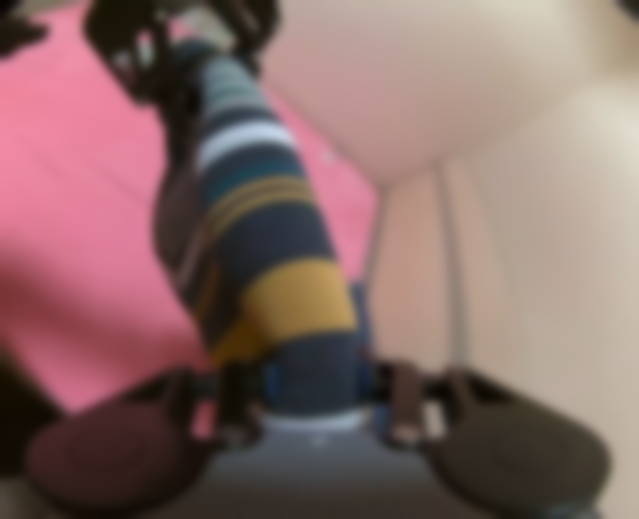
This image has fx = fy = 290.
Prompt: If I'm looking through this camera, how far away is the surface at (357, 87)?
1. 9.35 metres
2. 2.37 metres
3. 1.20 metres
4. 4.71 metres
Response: 3.

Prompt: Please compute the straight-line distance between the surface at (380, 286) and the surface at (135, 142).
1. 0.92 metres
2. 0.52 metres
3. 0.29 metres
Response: 1.

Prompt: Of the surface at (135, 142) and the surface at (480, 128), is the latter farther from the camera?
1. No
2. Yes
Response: 2.

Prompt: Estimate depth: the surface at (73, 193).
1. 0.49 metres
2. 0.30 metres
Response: 1.

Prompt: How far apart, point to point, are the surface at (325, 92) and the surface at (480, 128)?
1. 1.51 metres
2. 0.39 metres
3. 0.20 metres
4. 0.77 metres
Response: 4.

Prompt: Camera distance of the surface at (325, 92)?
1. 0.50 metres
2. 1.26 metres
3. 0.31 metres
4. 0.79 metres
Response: 2.

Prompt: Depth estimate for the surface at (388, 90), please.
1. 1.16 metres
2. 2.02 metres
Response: 1.

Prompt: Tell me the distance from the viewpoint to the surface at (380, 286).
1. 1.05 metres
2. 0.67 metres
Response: 1.

